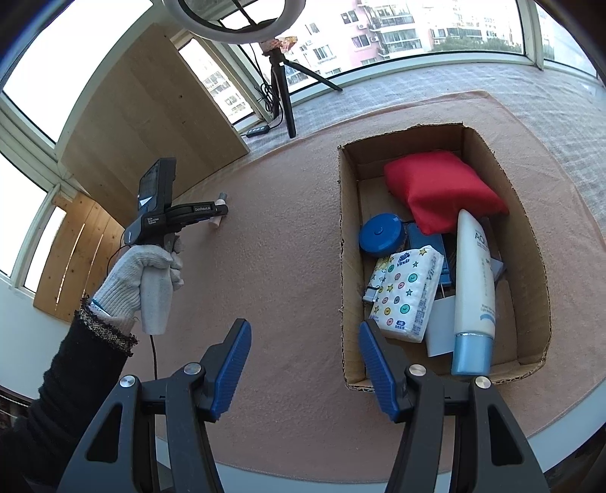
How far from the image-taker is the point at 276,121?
0.496 meters

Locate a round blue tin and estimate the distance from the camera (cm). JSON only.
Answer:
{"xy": [380, 235], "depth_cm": 22.7}

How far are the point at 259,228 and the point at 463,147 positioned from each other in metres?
0.315

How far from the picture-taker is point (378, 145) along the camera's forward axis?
0.811 ft

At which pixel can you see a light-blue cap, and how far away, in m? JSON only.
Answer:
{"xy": [472, 355], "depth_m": 0.121}

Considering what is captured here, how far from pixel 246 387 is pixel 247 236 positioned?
22.2 centimetres

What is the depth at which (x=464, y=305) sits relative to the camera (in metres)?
0.141

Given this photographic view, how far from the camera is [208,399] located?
65mm

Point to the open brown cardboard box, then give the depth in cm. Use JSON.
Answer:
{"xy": [350, 265], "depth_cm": 20.8}

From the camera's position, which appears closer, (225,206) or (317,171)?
(317,171)

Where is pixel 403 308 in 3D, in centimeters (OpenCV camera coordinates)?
(7.3, 3.4, 16.1)

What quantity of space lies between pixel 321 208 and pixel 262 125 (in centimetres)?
37.4

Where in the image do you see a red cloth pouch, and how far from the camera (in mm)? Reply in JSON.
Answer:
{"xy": [439, 189], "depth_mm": 180}

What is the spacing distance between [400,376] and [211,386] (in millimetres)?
67

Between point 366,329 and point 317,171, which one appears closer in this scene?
point 366,329

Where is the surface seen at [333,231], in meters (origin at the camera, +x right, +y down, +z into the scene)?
(0.036, -0.039, 0.289)

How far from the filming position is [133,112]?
0.351 meters

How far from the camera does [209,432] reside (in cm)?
24.3

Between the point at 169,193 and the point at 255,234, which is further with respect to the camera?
the point at 255,234

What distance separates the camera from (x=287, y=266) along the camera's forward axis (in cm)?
30.0

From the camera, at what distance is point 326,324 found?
0.804 feet

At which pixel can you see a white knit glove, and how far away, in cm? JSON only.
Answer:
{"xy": [121, 282], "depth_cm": 22.1}
